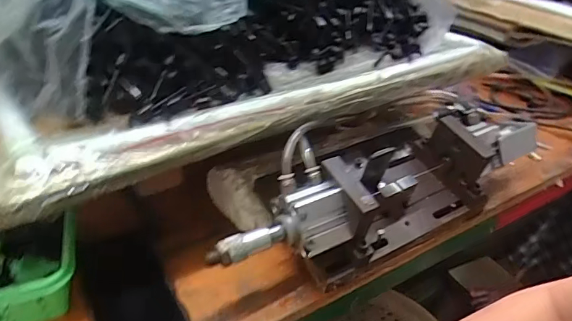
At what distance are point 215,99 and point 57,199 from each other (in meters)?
0.20

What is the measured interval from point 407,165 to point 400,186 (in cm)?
8.1

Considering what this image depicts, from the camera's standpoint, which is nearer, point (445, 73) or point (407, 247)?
point (407, 247)

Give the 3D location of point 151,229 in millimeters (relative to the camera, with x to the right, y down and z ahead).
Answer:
(-153, 79, 507)

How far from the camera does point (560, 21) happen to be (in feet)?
2.86

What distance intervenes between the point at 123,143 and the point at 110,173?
1.28 inches

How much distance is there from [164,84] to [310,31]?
23.8 centimetres

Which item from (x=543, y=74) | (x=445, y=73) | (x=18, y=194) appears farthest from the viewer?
(x=543, y=74)

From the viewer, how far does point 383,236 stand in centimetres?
47.3

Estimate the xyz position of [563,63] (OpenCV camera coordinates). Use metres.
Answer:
(0.564, -0.198, 0.904)

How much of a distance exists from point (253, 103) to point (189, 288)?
19.9 cm

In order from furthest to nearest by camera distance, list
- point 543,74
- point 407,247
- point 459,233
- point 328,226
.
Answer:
point 543,74 → point 459,233 → point 407,247 → point 328,226

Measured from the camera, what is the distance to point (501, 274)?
1.12 meters

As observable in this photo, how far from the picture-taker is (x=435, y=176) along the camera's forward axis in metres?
0.54

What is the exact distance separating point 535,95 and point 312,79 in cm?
53.3

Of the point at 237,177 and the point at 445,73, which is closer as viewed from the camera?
the point at 237,177

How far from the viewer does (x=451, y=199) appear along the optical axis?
533 mm

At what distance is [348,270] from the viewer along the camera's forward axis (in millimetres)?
439

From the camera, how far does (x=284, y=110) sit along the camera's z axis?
0.47 metres

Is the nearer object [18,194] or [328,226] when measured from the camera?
[18,194]

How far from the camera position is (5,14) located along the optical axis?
471 millimetres

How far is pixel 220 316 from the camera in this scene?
0.42 meters

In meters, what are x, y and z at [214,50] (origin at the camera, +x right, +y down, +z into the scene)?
(-0.084, -0.129, 0.520)
